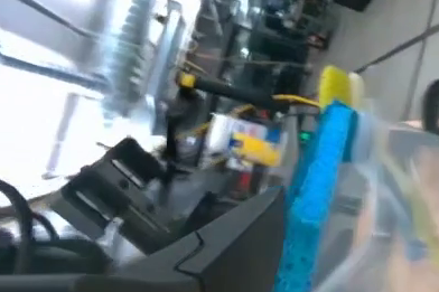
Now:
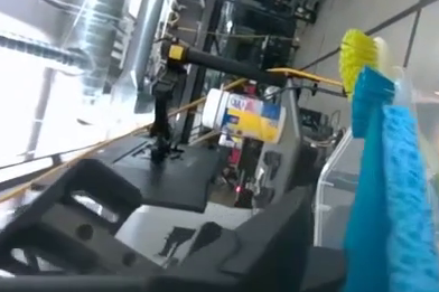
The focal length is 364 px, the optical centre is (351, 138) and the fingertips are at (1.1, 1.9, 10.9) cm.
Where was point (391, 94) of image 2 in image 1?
[355, 125]
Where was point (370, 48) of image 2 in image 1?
[343, 83]
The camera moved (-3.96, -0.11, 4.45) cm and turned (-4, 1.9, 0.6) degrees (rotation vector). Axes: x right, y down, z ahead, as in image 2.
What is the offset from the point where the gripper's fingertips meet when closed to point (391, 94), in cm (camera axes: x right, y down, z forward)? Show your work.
Same point in image 1: (355, 125)
Lens distortion: small
With the camera's turn undone = (355, 125) rotated by (4, -1.9, -0.6) degrees = (343, 99)
Parallax in x = 343 − 391 = -48 px
Pixels from centre = 343 − 351 = -8 px
Depth = (focal length × move right − pixels from centre × move ahead) ÷ parallax = (364 × (-3.96) − (-8) × 4.45) ÷ (-48) = (-1441.44 − (-35.6)) ÷ (-48) = -1405.84 ÷ (-48) = 29.3 cm
Right of the camera = (x − centre x) × depth ÷ focal length = (391 − 351) × 29.3 ÷ 364 = 3.2 cm
Down from the camera = (y − centre y) × depth ÷ focal length = (94 − 138) × 29.3 ÷ 364 = -3.5 cm
Offset = (right, down, depth) − fingertips = (3.2, -3.5, 29.3) − (1.1, 1.9, 10.9) = (2.1, -5.4, 18.4) cm
Is that point where the fingertips would close? no
